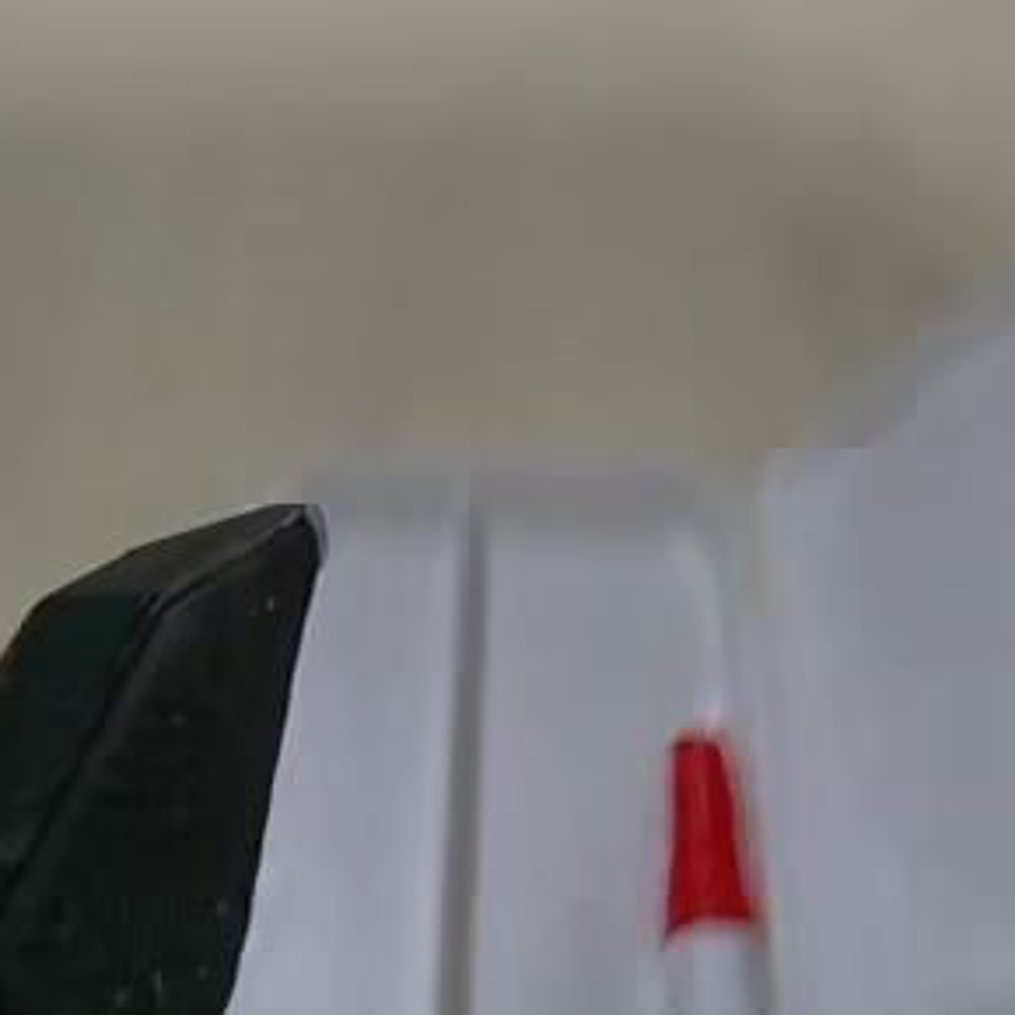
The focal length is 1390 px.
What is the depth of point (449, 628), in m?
0.245
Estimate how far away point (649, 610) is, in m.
0.251
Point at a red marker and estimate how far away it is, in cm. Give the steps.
Pixel: (712, 960)
Opposite edges: (671, 982), (762, 980)
Size in the image = sqrt((762 - 671)^2 + (982 - 980)^2) = 91 px
Actual size: about 1.3 cm
Distance from the camera = focal length * actual size / size in the image = 1390 * 1.3 / 91 = 19.9 cm
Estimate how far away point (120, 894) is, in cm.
6.6
